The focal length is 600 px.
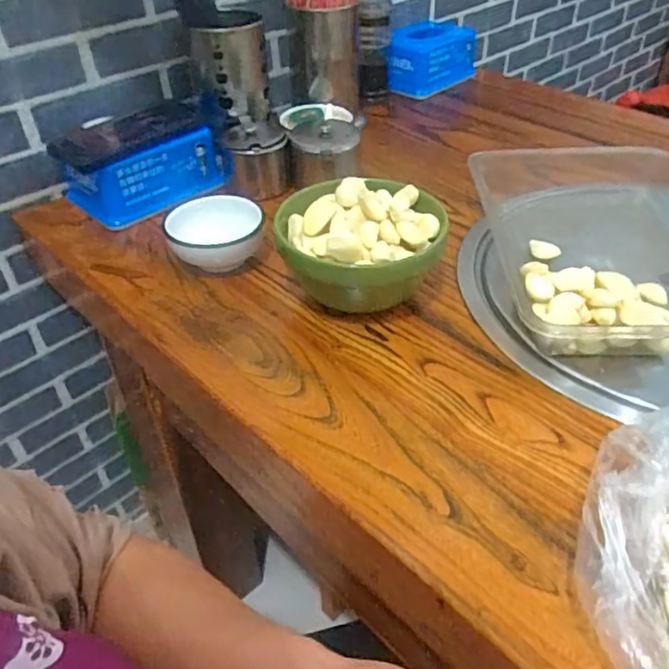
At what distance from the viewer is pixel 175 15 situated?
0.69 m

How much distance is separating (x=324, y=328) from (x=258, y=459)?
13.3 centimetres

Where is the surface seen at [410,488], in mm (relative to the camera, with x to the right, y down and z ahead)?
(52, 106, 407)

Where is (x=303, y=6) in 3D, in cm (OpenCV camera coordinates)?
(-3.9, -41.8, 75.9)

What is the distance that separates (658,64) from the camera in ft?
6.51

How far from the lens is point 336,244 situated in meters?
0.49

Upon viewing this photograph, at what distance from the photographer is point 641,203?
0.69m

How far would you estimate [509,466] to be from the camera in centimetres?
41.9

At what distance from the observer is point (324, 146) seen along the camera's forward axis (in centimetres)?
68.5

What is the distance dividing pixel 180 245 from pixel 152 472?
1.869 feet

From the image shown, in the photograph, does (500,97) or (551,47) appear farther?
(551,47)

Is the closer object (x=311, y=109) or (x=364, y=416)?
(x=364, y=416)

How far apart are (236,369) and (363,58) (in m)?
0.63

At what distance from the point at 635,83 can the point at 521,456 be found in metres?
1.91

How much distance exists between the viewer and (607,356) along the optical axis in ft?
1.63

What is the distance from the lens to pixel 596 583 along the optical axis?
12.14 inches

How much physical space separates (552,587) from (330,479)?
154 mm

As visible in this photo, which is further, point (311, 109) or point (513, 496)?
point (311, 109)

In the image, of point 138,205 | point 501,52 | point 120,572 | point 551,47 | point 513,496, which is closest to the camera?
point 120,572

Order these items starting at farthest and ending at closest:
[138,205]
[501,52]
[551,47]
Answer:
[551,47]
[501,52]
[138,205]

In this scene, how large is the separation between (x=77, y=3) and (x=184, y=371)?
439 mm

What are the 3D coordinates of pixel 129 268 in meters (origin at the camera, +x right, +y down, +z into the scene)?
(-0.208, -0.067, 0.603)

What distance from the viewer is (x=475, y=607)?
347mm
